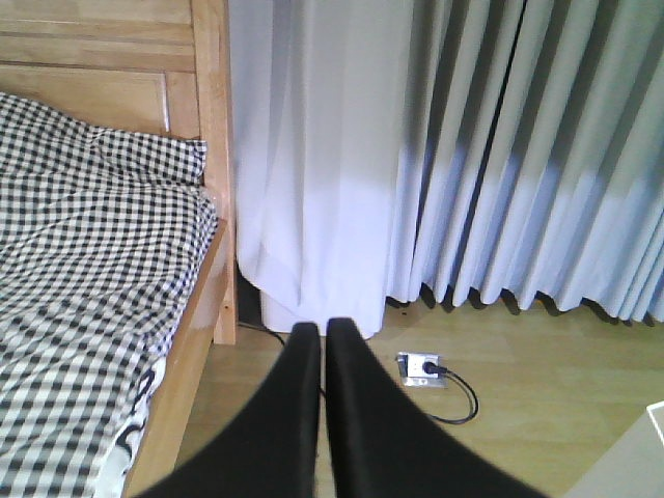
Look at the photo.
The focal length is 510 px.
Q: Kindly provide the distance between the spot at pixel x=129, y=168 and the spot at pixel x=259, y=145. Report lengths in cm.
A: 31.5
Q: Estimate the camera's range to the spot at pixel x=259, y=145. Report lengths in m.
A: 1.256
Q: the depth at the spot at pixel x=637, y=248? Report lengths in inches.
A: 58.6
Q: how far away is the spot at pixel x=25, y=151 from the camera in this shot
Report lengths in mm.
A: 980
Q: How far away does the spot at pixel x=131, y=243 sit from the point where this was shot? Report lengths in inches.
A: 35.4
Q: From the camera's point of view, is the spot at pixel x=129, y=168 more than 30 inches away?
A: Yes.
